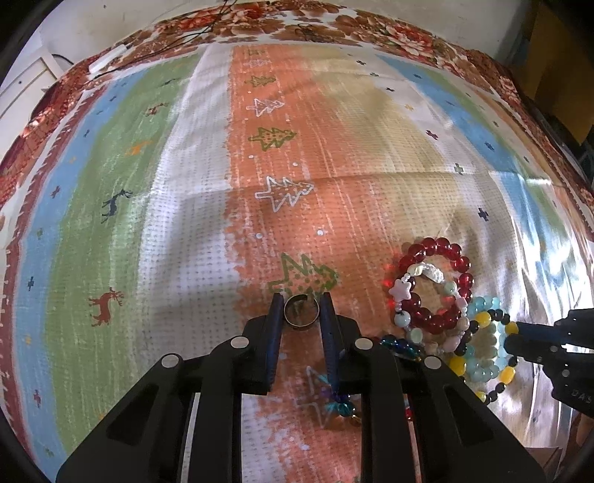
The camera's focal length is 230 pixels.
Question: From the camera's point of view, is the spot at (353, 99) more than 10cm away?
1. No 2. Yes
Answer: 2

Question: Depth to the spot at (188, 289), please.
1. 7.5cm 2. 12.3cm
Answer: 2

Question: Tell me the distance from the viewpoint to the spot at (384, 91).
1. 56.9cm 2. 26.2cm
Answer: 2

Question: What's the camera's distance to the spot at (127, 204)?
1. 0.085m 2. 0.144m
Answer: 2

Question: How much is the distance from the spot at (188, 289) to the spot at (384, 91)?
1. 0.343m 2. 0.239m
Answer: 1

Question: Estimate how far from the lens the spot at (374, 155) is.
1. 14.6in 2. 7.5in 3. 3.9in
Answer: 2

